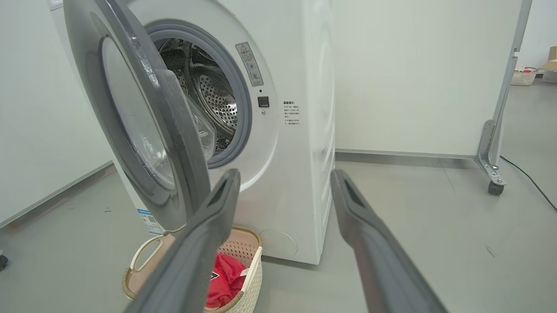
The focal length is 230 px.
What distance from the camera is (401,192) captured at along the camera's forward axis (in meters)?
0.92

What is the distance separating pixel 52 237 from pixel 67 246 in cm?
14.8

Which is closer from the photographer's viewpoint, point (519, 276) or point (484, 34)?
point (519, 276)

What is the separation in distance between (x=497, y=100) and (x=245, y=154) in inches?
39.18

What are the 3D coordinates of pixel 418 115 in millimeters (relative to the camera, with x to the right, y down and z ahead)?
(585, -171, 985)

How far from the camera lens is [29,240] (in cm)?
89.2

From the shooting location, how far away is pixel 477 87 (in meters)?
0.88

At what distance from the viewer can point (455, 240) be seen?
67.0 cm

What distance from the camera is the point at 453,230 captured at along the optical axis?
708 mm

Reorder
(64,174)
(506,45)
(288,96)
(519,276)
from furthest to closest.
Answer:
(64,174)
(506,45)
(519,276)
(288,96)

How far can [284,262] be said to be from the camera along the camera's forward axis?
26.32 inches

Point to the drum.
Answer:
[212,98]

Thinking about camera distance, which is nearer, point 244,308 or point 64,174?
point 244,308

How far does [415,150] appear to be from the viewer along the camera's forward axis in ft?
3.43

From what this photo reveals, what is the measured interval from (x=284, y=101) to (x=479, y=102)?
0.90 meters

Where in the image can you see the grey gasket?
[244, 93]

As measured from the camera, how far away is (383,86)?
0.98 meters

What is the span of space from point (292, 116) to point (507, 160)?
119.0 centimetres

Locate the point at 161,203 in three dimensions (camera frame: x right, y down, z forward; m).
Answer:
(-0.240, 0.096, 0.459)
